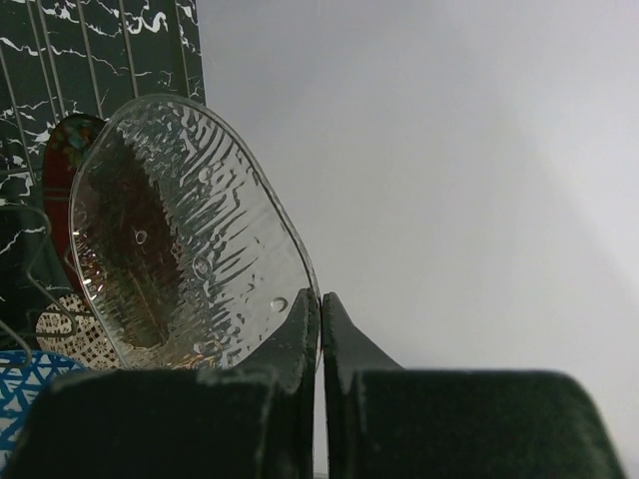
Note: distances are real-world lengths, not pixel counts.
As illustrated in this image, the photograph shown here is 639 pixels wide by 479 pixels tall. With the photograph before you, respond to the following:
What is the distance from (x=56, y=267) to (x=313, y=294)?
294 mm

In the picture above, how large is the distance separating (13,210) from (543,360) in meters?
0.66

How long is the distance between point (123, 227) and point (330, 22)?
44.4 cm

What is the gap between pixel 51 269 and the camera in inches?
12.63

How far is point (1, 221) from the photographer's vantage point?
0.912 ft

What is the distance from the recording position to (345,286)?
2.022 ft

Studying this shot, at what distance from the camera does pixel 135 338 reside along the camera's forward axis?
19.8 cm

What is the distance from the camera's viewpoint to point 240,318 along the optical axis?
166 millimetres

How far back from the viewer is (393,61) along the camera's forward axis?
0.51 m

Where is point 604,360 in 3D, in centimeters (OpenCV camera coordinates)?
(40.3, 16.8, 55.5)

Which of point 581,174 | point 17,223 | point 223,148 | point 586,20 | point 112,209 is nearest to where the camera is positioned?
point 223,148

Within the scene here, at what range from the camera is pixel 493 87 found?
488mm

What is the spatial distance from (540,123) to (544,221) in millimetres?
128

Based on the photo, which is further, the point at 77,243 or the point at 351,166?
the point at 351,166

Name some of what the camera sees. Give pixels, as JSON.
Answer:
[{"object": "clear glass plate", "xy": [180, 239]}]

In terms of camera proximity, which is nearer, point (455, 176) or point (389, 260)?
point (455, 176)

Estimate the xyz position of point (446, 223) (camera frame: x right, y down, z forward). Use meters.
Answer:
(0.174, -0.029, 0.551)

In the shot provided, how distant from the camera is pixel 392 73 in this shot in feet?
1.67
